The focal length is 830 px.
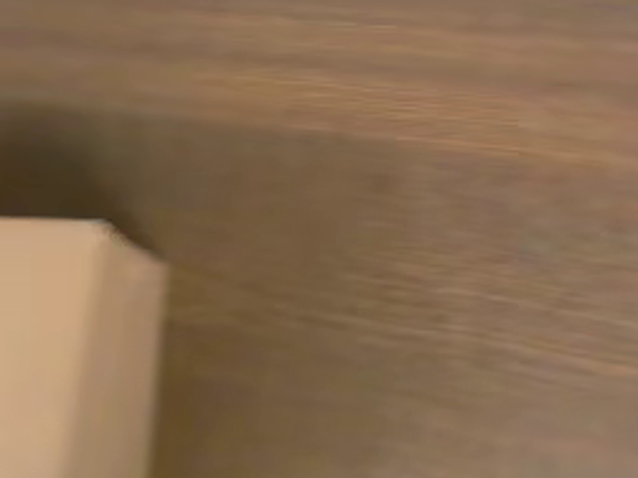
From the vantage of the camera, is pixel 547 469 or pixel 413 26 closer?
pixel 547 469

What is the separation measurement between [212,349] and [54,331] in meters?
0.120

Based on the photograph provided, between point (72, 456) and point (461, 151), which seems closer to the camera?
point (72, 456)

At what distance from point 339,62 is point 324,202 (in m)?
0.075

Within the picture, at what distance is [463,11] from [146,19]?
0.557 ft

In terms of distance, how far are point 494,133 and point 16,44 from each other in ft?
0.888

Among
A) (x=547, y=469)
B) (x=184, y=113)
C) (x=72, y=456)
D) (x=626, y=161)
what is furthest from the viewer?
(x=184, y=113)

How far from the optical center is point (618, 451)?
1.289 feet

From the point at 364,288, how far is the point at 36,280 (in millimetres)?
167

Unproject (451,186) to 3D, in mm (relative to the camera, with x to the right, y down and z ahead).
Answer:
(63, -25, 425)

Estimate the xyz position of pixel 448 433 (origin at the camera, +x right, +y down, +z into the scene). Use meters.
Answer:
(0.060, 0.093, 0.401)

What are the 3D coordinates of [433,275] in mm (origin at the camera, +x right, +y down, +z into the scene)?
(54, 19, 417)

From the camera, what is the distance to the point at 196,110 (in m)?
0.448

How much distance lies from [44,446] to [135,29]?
25.6 cm

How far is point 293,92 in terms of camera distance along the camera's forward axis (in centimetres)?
44.4

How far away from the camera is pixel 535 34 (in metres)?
0.436

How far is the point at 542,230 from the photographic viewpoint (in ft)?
1.366

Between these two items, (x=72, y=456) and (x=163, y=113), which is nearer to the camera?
(x=72, y=456)

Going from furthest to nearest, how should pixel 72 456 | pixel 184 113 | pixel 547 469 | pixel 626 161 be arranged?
1. pixel 184 113
2. pixel 626 161
3. pixel 547 469
4. pixel 72 456

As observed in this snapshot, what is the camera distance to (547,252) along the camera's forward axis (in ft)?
1.357

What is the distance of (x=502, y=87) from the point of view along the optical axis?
433mm

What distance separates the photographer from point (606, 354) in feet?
1.318

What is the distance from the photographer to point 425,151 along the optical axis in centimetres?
43.0
